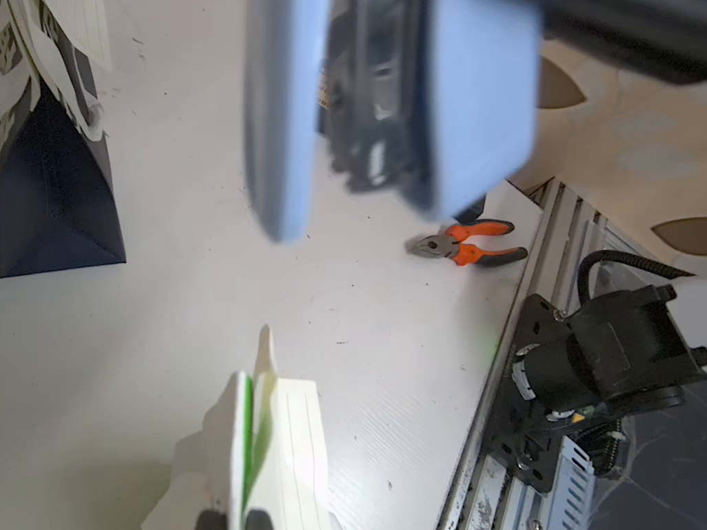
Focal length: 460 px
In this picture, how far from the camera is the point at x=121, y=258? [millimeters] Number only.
354
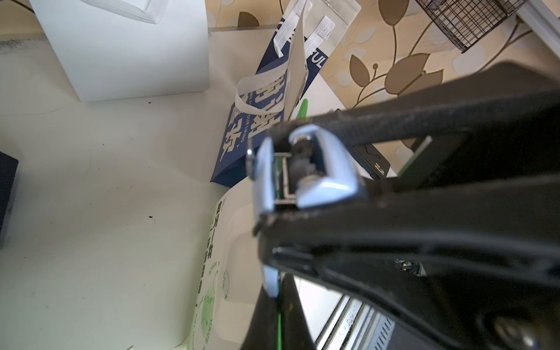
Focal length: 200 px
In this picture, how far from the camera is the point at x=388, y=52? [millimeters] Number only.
613
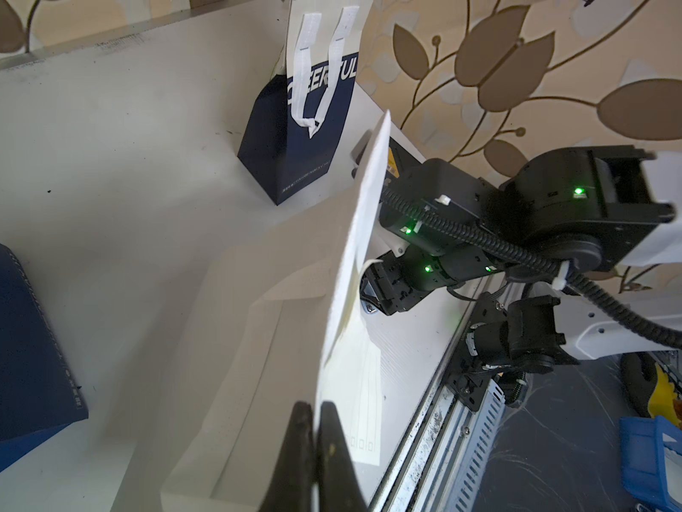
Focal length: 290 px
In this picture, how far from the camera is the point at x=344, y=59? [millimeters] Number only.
339
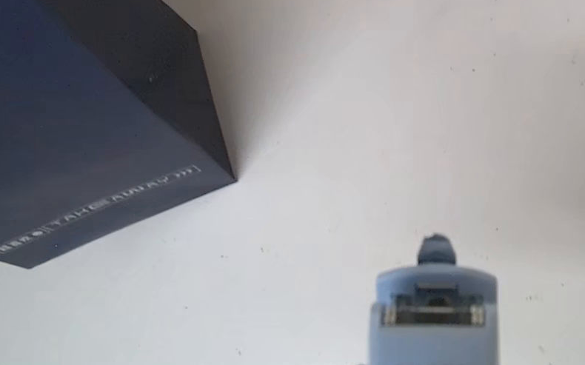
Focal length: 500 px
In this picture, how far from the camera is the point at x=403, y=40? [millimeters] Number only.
262
